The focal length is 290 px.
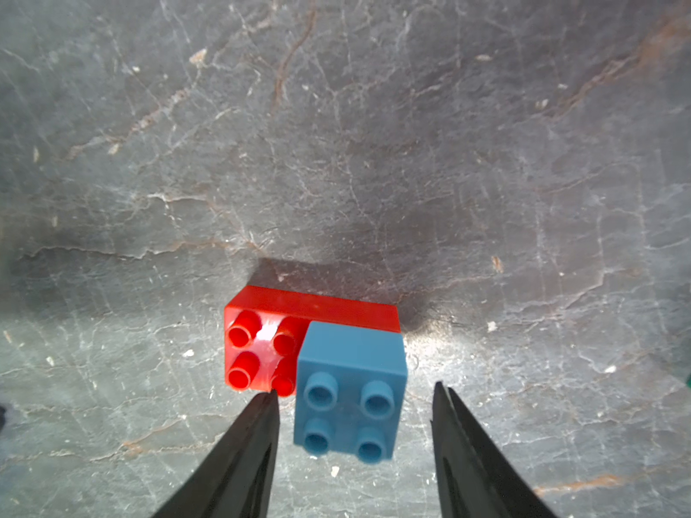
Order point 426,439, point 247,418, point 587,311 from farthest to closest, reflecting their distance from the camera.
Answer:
point 426,439 → point 587,311 → point 247,418

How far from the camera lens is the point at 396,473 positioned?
14.3 centimetres

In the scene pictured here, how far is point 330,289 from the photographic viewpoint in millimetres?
121

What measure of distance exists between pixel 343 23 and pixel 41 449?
23.9 centimetres

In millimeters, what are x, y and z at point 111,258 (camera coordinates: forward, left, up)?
(125, 99, 0)

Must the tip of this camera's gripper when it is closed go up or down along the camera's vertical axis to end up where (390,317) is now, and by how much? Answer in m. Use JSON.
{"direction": "up", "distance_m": 0.027}

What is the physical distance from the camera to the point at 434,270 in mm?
115

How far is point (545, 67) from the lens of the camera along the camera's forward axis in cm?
9.3

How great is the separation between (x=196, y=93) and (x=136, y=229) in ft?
0.19

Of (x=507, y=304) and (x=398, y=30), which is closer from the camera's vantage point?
(x=398, y=30)

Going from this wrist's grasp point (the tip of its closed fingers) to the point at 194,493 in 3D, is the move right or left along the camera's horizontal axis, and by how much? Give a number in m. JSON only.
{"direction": "left", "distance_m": 0.033}

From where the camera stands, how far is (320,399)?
89 mm

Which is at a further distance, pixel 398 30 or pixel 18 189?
pixel 18 189

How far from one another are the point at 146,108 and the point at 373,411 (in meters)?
0.13

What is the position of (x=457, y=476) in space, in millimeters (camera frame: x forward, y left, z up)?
(80, -31, -55)

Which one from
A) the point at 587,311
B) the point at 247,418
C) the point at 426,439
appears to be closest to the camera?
the point at 247,418

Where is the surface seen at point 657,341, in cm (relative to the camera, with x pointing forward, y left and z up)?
(11.5, -12.6, -3.1)

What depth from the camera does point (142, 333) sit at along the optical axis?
0.439 feet

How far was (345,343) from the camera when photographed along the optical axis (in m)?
0.10

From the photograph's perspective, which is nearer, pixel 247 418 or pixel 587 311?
pixel 247 418

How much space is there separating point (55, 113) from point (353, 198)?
117 mm

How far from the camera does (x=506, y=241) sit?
0.11 m

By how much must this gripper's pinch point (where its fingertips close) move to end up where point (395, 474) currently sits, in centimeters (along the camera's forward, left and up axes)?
(4.7, -2.2, -5.0)

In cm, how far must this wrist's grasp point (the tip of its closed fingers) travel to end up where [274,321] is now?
4.1

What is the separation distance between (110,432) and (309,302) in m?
0.13

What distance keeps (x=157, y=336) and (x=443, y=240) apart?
131 mm

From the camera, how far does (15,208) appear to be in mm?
123
